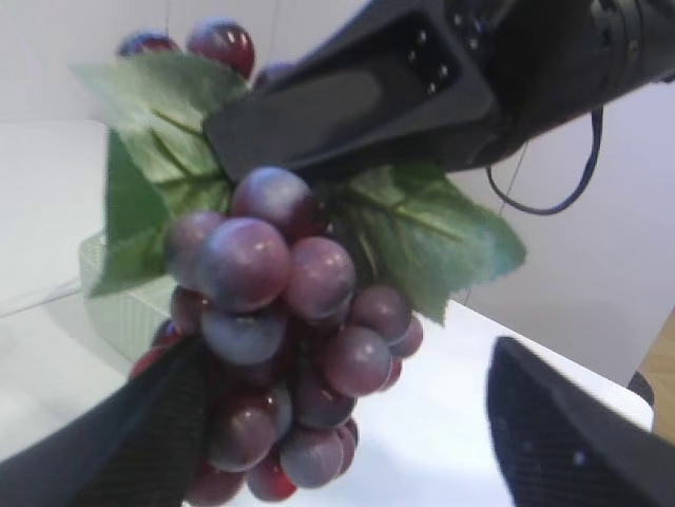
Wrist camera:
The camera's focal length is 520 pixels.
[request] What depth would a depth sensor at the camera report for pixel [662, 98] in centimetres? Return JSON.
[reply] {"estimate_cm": 99.3}
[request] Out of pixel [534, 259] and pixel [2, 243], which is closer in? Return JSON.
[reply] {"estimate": "pixel [2, 243]"}
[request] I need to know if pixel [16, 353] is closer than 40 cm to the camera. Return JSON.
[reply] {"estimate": false}
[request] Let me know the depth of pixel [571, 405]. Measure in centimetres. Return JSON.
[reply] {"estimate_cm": 8.8}
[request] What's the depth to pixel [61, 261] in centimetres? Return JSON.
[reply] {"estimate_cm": 65.7}
